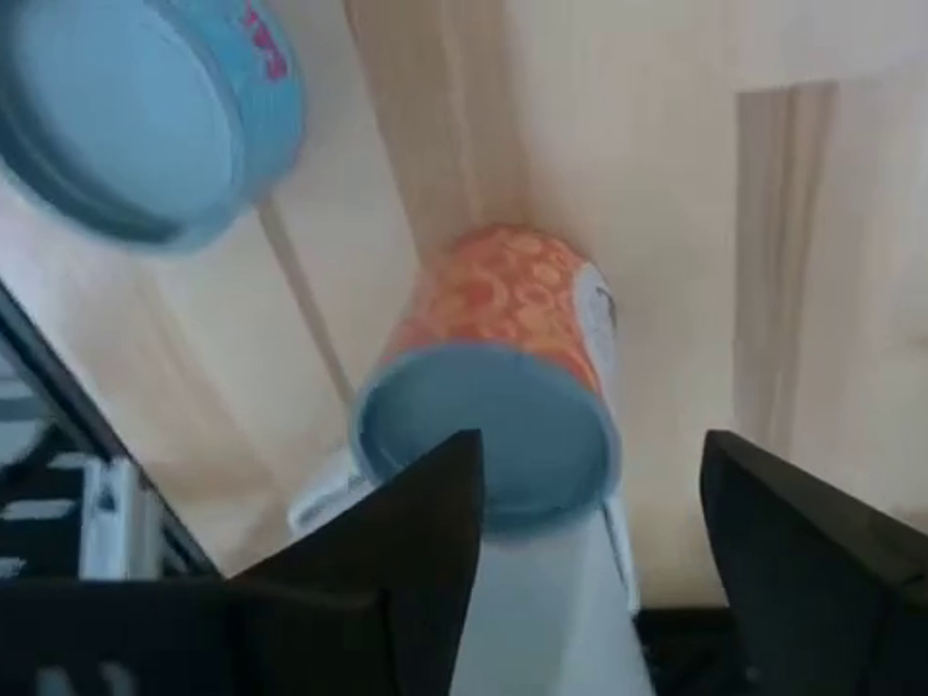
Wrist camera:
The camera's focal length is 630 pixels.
Query: My fingers vs the orange-labelled can seen at (499, 387): how far apart, left to right?
Result: Left 1.9 cm.
Query: Compute the displacement from the fingertips to the blue-topped can seen at (115, 107) in the end-effector frame.
Result: Left 10.9 cm, then up 5.9 cm, then forward 5.8 cm.
Query: How far to go forward till I'm level with the orange-labelled can seen at (499, 387)?
Result: 3.4 cm.
